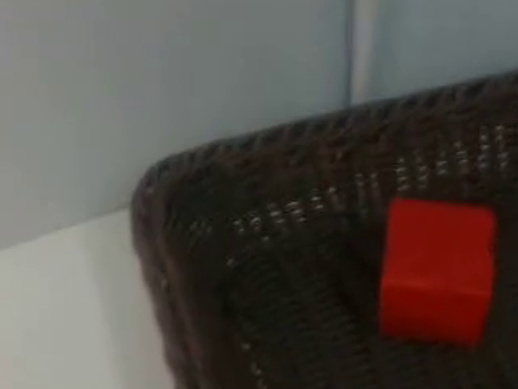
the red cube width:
0.051 meters.
